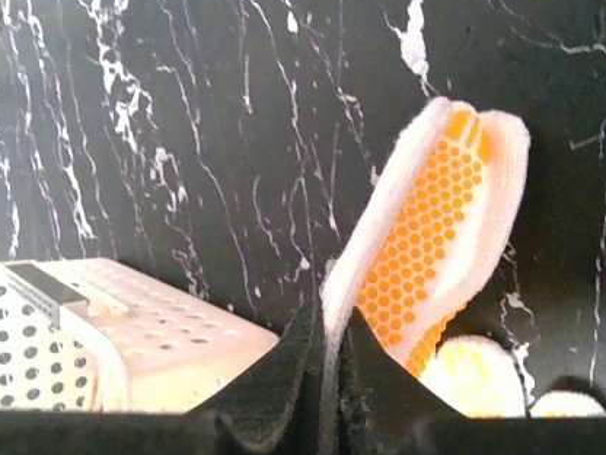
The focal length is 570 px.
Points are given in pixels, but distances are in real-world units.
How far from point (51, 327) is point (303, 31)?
0.27 meters

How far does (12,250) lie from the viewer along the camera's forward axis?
22.71 inches

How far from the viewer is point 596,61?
0.523ft

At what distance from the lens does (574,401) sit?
0.17 meters

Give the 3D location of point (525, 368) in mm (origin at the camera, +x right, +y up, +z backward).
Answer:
(74, -47, -184)

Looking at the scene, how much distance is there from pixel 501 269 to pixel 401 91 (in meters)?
0.07

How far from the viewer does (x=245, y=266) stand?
29.4 centimetres

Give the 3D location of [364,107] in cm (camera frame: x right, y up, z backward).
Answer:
(2.5, 4.7, -22.6)

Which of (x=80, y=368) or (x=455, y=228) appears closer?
(x=455, y=228)

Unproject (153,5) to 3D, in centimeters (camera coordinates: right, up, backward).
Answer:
(-8.6, 12.8, -33.8)

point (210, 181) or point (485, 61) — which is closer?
point (485, 61)

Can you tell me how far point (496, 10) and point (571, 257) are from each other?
0.271 feet

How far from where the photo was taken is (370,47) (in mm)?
221

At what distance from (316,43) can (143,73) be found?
15.2cm

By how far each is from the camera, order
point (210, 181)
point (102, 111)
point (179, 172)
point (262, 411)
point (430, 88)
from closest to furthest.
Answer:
point (262, 411)
point (430, 88)
point (210, 181)
point (179, 172)
point (102, 111)

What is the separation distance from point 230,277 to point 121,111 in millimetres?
149

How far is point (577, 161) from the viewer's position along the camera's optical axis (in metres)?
0.17

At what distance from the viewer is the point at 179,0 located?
0.32 m

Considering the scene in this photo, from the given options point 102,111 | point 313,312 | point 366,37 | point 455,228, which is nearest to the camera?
point 313,312

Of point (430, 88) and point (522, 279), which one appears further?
point (430, 88)

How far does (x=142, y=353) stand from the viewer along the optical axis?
0.23 meters

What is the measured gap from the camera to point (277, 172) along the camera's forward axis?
0.882 ft

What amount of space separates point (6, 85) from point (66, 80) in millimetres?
140
